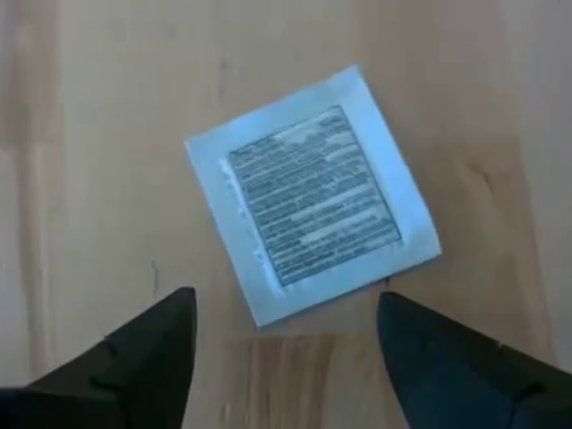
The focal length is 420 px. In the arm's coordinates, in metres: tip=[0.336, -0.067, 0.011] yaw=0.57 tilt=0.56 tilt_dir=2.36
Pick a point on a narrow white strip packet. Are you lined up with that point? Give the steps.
Narrow white strip packet: pixel (320, 211)
Where the gripper would land: (293, 309)
Gap right in the picture ≈ 0.008 m
Gap up in the picture ≈ 0.026 m
Picture right, in the arm's axes = (cos(yaw), sin(yaw)) = (cos(0.57), sin(0.57)) = (0.842, 0.540)
Picture up, in the arm's axes = (-sin(yaw), cos(yaw)) = (-0.540, 0.842)
Move = gap right · picture right + gap up · picture up = 0.008 · (0.842, 0.540) + 0.026 · (-0.540, 0.842) = (-0.007, 0.026) m
New position = tip + move = (0.336, -0.067) + (-0.007, 0.026) = (0.329, -0.041) m
Distance to move = √((-0.007)² + 0.026²) = 0.027 m
Lined up (within 0.02 m)? 0.027 ≥ 0.02, so no
